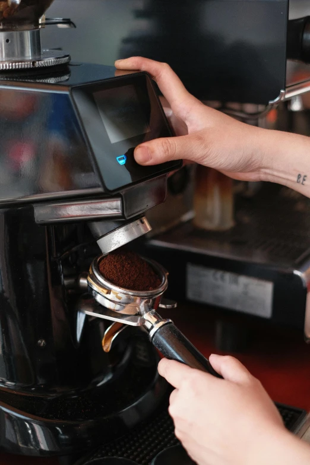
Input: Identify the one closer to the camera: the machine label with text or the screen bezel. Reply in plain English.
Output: In the depth comparison of the machine label with text and the screen bezel, the closer one is the screen bezel.
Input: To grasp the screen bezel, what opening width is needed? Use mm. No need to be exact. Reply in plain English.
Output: The screen bezel measures 72 mm across.
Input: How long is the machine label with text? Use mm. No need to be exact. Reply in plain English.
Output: Based on the photo, the length of the machine label with text is estimated at 105 mm.
